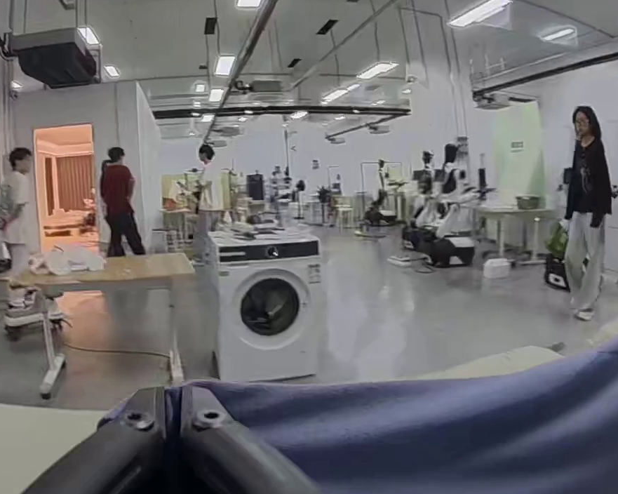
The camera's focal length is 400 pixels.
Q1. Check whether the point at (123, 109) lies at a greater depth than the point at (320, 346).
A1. yes

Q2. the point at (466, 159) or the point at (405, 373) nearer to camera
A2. the point at (405, 373)

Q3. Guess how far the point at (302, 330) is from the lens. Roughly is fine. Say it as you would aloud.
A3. two hundred thirty-five centimetres

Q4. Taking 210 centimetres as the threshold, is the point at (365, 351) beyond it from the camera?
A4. yes

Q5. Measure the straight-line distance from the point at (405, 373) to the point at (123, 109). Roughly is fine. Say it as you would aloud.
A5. six hundred twenty-two centimetres

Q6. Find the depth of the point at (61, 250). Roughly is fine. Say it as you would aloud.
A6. one hundred ninety-four centimetres

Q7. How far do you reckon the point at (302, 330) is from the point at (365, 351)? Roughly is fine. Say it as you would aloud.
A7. seventy-four centimetres

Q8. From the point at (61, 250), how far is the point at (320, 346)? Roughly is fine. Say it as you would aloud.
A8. one hundred ninety-five centimetres

